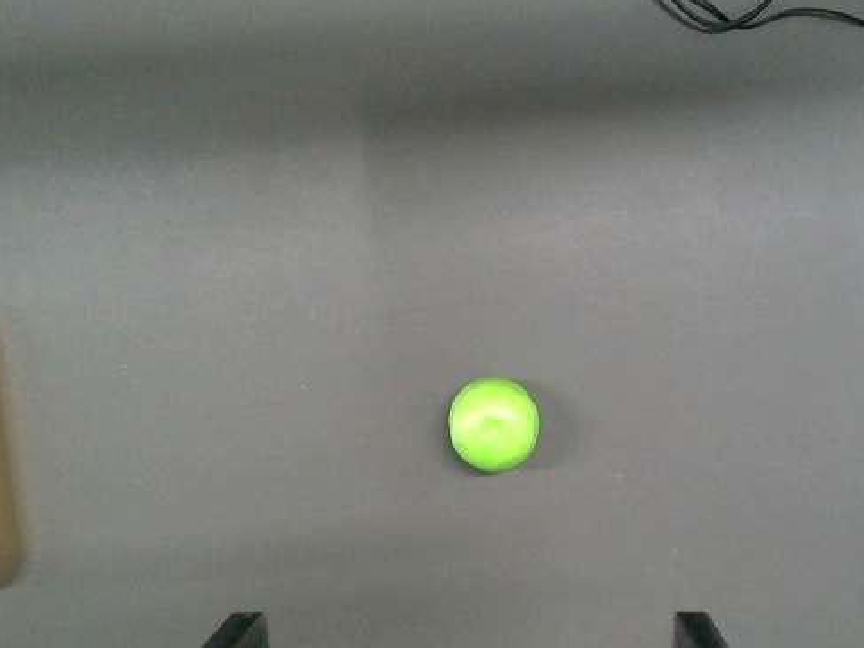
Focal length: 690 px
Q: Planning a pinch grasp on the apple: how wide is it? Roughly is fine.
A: 7 cm
